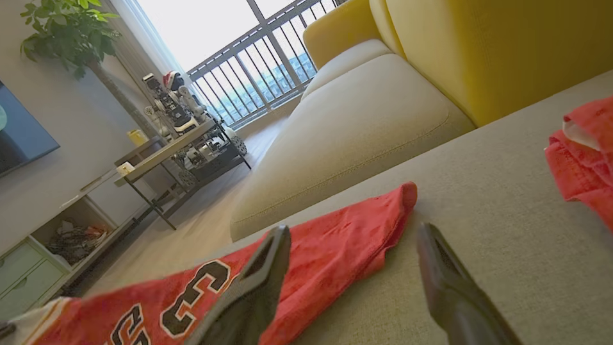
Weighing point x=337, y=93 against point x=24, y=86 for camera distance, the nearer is point x=337, y=93.
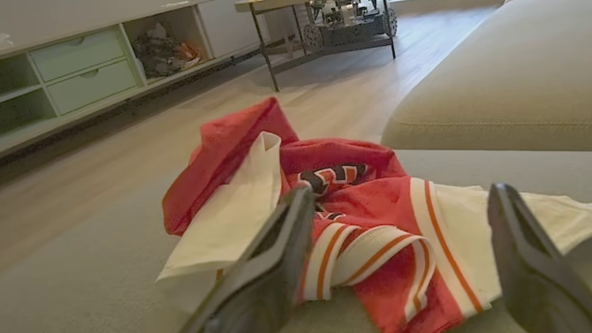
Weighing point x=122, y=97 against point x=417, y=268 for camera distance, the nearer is point x=417, y=268.
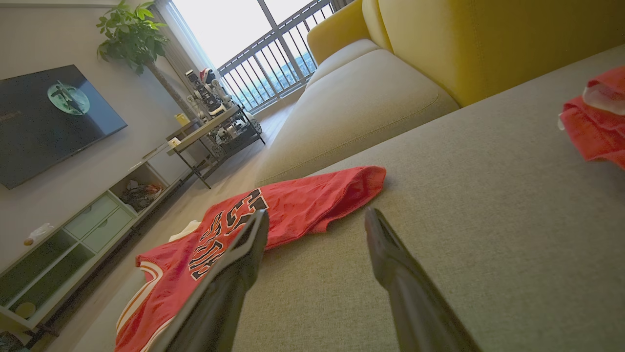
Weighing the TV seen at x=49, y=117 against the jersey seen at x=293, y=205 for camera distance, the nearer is the jersey.
